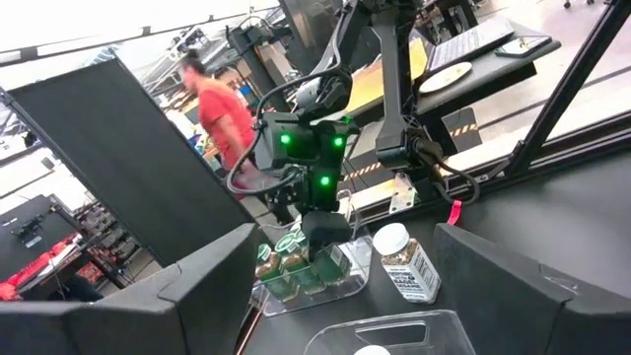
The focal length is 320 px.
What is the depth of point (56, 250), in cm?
237.9
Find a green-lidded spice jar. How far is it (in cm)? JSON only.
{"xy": [281, 285], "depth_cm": 57.2}
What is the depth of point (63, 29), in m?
2.727
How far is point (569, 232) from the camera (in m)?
0.384
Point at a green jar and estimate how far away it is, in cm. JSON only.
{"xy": [331, 264], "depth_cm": 51.0}
